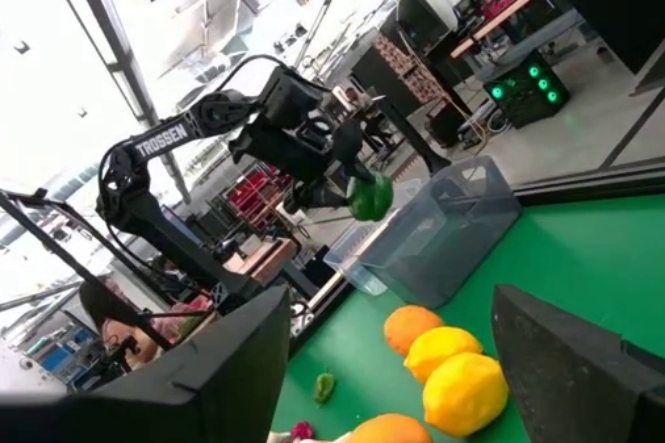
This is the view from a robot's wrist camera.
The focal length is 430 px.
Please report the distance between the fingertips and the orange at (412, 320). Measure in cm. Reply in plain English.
The orange at (412, 320) lies roughly 35 cm from the fingertips.
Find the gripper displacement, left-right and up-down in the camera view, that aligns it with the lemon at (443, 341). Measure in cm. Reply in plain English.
In the plane perpendicular to the gripper's axis, the tool must move to align with the lemon at (443, 341) by 7 cm to the right and 17 cm down.
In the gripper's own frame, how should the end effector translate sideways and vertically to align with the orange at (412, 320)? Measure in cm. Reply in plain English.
Aligning the claw with the orange at (412, 320) in the tool frame takes 5 cm to the right and 19 cm down.
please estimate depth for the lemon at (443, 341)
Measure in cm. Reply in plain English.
Seen from the camera, the lemon at (443, 341) lies at a depth of 38 cm.
